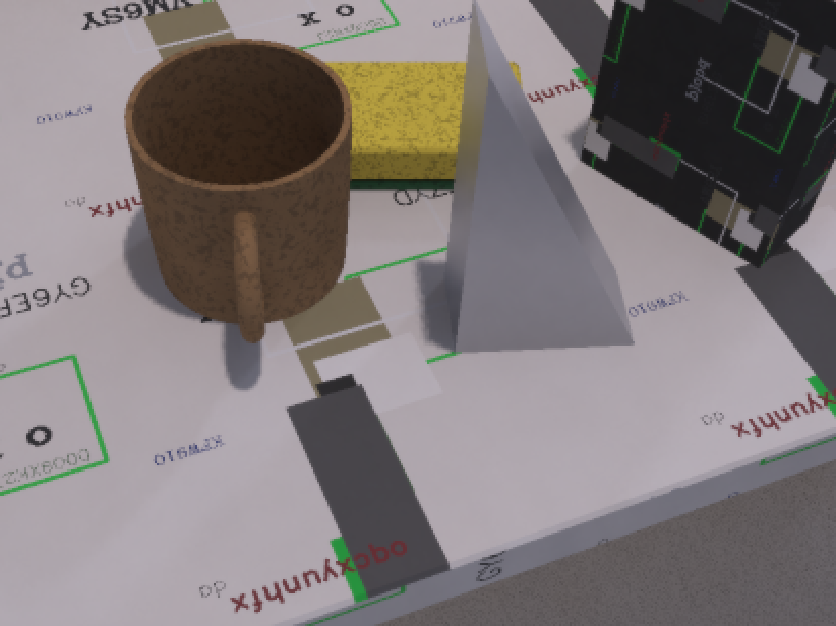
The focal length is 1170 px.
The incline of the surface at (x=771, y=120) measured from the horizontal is 90 deg.
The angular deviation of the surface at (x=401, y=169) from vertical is 3 deg.
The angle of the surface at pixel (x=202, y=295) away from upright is 3 deg.
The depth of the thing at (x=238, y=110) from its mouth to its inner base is 81 millimeters.
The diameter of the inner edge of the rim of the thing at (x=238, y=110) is 85 millimeters.
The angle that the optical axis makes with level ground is 50 deg.
